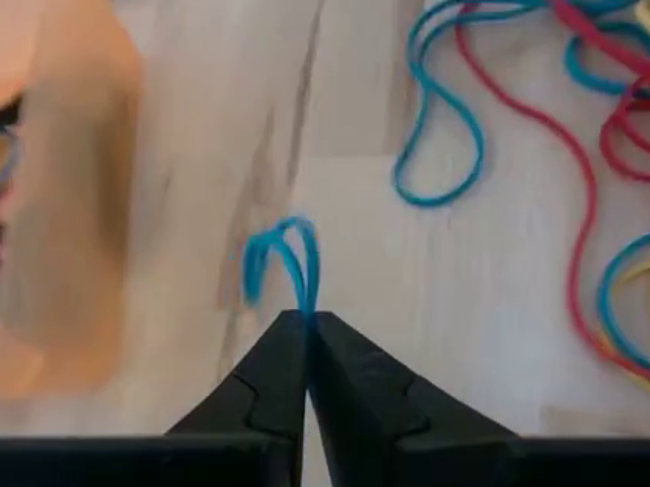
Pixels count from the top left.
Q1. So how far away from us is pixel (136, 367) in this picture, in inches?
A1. approximately 7.2 inches

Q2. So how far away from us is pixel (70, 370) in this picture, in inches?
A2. approximately 6.2 inches

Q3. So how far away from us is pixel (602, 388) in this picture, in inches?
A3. approximately 6.0 inches

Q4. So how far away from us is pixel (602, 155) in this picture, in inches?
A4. approximately 6.8 inches

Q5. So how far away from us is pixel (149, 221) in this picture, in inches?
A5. approximately 8.0 inches

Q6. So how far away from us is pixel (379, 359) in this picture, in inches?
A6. approximately 3.2 inches

